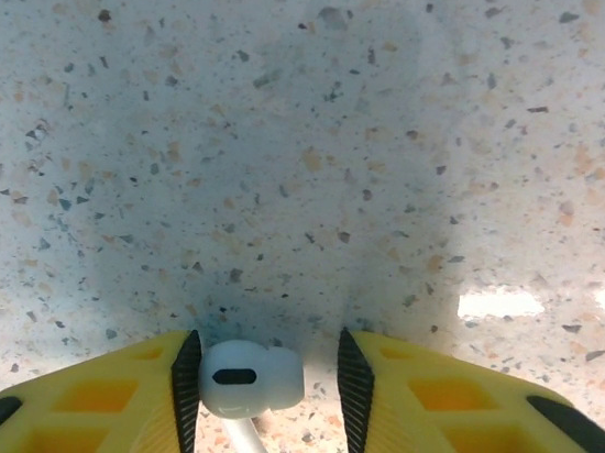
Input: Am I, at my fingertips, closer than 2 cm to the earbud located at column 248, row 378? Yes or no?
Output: Yes
